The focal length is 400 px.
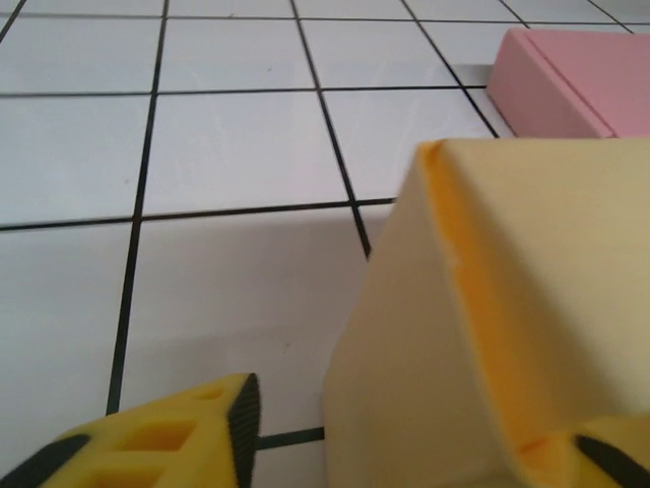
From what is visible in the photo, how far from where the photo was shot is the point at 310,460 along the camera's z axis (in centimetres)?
12.6

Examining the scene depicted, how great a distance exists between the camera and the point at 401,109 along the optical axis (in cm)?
25.0

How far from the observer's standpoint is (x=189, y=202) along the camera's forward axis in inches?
7.36

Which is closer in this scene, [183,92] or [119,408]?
[119,408]

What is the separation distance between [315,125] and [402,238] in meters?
0.170

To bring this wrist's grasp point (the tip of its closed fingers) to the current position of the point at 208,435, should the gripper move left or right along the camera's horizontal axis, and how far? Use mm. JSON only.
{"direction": "left", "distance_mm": 20}

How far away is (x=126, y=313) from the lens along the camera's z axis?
15.1 centimetres

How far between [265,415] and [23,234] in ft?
0.422

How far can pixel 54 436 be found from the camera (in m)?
0.123

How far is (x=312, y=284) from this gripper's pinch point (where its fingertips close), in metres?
0.075

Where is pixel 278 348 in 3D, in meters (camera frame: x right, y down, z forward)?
(-0.016, 0.037, 0.148)

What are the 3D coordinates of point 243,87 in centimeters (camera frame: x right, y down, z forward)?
(-5.0, -9.8, 24.9)

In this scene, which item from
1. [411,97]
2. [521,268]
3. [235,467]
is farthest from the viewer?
[411,97]

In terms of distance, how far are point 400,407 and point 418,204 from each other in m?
0.038

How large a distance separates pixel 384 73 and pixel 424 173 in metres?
0.231

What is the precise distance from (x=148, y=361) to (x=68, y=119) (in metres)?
0.154

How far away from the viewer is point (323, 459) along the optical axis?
0.415 ft

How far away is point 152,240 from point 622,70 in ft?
0.846

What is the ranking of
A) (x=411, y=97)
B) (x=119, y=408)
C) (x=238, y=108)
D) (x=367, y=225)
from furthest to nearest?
(x=411, y=97) > (x=238, y=108) > (x=367, y=225) > (x=119, y=408)

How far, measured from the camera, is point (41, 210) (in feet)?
0.580

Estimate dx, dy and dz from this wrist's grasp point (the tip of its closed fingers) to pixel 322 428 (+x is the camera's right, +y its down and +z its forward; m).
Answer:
(-0.002, 0.026, 0.038)

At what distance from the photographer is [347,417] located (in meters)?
0.107

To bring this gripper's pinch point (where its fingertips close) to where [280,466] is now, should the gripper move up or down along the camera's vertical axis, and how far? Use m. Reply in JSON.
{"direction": "down", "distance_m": 0.034}

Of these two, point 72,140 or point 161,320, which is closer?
point 161,320

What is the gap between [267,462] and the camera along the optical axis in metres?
0.124

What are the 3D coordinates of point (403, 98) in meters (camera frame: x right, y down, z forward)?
(0.052, -0.095, 0.258)

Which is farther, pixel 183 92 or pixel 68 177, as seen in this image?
pixel 183 92
